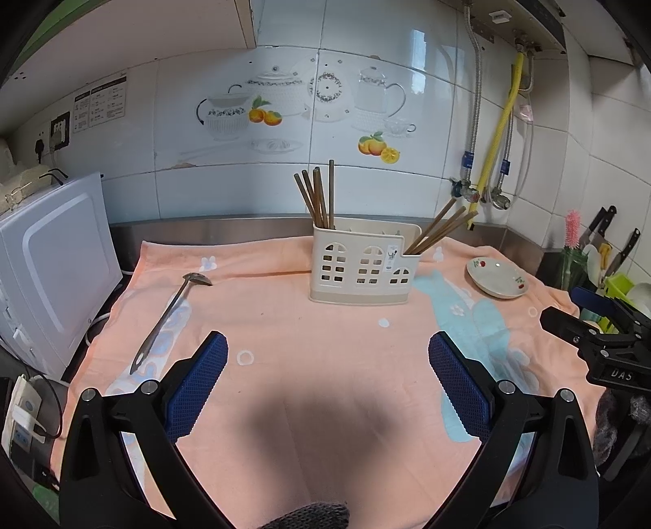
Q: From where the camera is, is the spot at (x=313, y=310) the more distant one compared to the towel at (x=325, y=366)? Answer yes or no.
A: Yes.
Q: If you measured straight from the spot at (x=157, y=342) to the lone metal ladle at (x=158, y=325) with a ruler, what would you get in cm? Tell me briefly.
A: Estimated: 3.6 cm.
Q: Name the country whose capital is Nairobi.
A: Nairobi is the capital of Kenya.
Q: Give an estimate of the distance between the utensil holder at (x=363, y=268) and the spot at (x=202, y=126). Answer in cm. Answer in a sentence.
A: I'd say 41.2 cm.
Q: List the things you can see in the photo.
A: Peach cloth, utensil holder, chopsticks, ladle, small plate, knives, white appliance, robot grippers
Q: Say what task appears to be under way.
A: It looks like kitchen utensils are being sorted or put into the white holder.
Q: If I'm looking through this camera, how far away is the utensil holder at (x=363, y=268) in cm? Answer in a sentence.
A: The camera is 42.3 cm from the utensil holder at (x=363, y=268).
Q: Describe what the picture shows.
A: Black grippers reach over a kitchen counter covered with a peach cloth, on which sit a white holder with chopsticks, a metal ladle and a small plate, in front of a white tiled wall.
